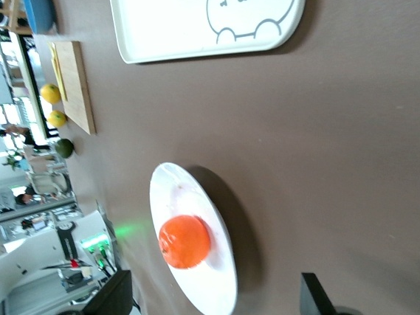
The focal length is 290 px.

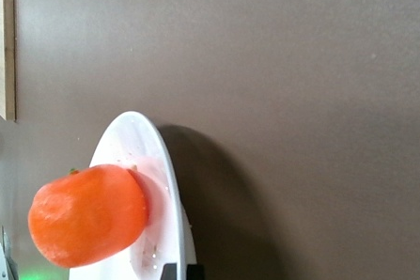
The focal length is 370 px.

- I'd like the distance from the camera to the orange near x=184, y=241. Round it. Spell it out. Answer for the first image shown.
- thirty-eight centimetres
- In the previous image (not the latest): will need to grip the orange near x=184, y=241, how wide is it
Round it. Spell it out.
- seven centimetres
